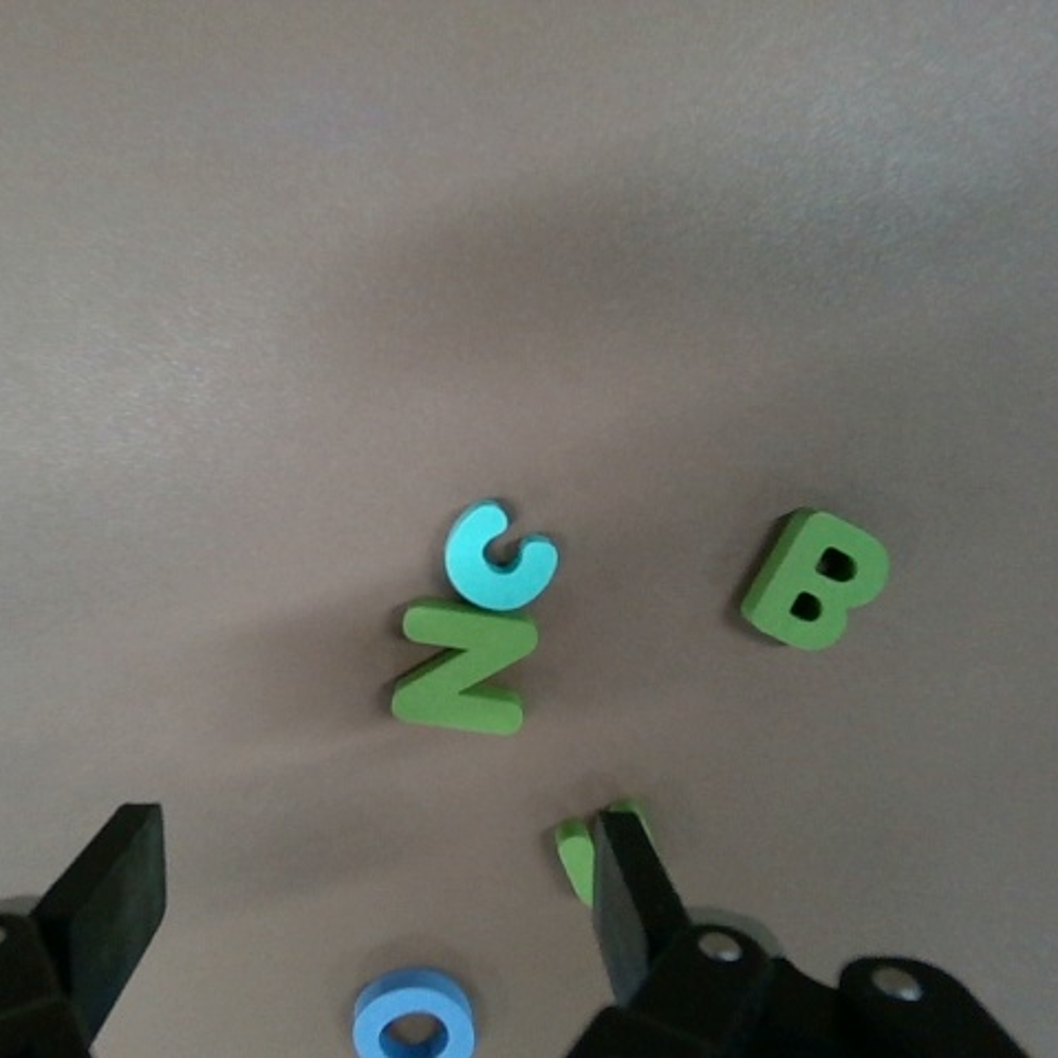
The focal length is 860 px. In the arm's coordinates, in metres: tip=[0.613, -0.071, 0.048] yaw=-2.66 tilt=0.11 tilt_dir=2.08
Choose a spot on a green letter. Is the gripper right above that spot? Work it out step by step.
Green letter: at (441, 693)
Going straight down, the gripper lands at: (390, 743)
Gap right in the picture: about 0.013 m
Gap up in the picture: about 0.016 m
Picture right, in the arm's axes = (cos(yaw), sin(yaw)) = (cos(-2.66), sin(-2.66)) = (-0.886, -0.463)
Picture up, in the arm's axes = (-sin(yaw), cos(yaw)) = (0.463, -0.886)
Move = gap right * picture right + gap up * picture up = 0.013 * (-0.886, -0.463) + 0.016 * (0.463, -0.886) = (-0.004, -0.020) m
New position = tip + move = (0.613, -0.071) + (-0.004, -0.020) = (0.609, -0.091) m
Distance to move = sqrt((-0.004)^2 + (-0.020)^2) = 0.02040 m
Lined up (within 0.02 m)? 0.02040 >= 0.02, so no
